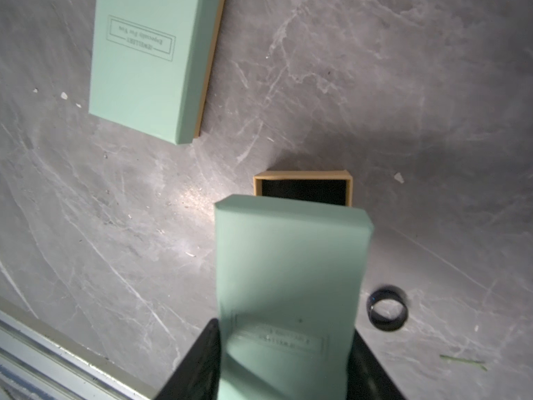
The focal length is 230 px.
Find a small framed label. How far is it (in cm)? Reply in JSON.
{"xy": [156, 43], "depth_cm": 10.7}
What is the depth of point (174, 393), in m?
0.060
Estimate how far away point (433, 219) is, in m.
0.131
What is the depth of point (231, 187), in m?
0.146
